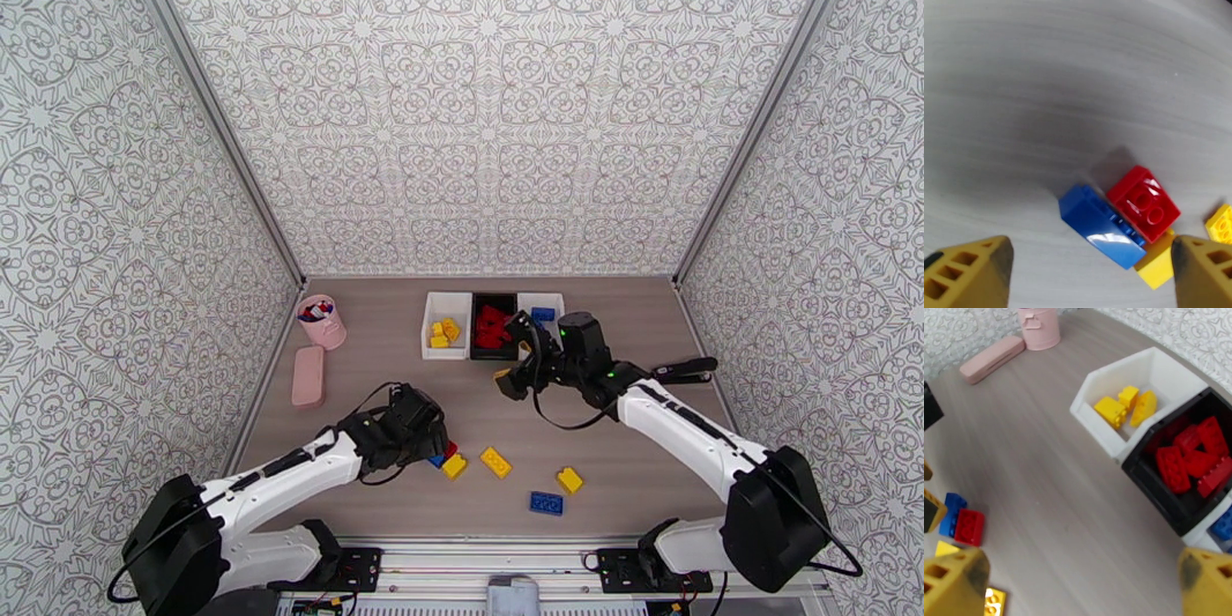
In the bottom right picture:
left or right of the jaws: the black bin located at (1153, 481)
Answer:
The answer is right.
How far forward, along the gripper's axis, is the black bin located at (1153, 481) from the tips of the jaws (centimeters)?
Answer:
About 16.0 centimeters along the axis.
